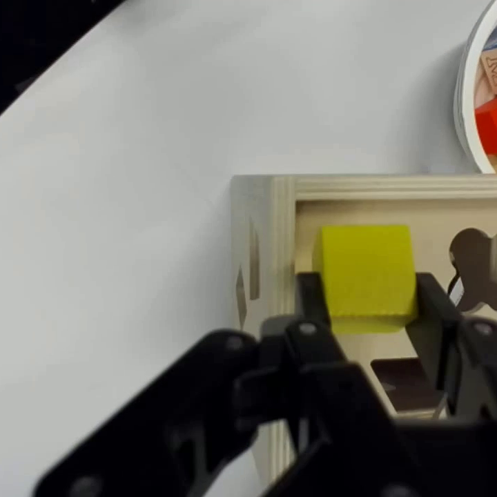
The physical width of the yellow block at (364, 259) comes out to 3.0 cm.
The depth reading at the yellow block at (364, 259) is 16.4 cm.
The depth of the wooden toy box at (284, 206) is 18.3 cm.
